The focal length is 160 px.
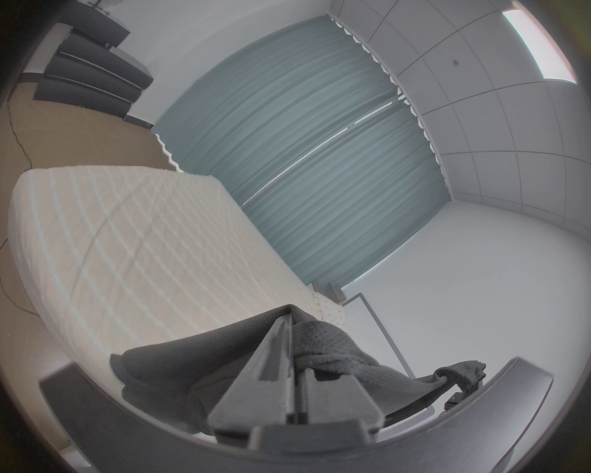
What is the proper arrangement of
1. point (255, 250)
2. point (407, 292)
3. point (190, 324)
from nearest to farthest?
1. point (190, 324)
2. point (255, 250)
3. point (407, 292)

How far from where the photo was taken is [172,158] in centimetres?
156.0

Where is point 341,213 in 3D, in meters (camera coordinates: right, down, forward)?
(0.554, -0.270, 1.852)

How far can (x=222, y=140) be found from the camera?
5.078ft

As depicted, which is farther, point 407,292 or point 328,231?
point 328,231

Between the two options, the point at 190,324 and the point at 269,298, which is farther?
the point at 269,298

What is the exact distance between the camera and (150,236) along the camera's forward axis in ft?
1.434

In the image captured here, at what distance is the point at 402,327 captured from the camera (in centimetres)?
115.5

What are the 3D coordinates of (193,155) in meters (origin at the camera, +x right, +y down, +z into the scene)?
(-1.189, -0.947, 1.572)

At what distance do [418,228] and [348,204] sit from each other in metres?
1.194

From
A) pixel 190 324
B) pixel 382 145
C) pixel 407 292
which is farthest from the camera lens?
pixel 382 145

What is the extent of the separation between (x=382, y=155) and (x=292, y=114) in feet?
3.821

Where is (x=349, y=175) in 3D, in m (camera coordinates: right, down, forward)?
(0.637, -0.699, 1.724)

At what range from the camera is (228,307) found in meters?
0.585

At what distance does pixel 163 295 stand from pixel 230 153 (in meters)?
1.682

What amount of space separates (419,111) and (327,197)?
1.784 metres

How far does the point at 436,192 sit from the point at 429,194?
0.177 metres

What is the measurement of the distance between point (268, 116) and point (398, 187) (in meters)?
1.787

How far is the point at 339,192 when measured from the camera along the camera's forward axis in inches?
70.05

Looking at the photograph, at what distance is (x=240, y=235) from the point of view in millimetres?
1116

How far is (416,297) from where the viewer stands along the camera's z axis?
4.239 ft

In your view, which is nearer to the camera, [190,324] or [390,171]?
[190,324]

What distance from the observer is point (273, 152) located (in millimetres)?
1619
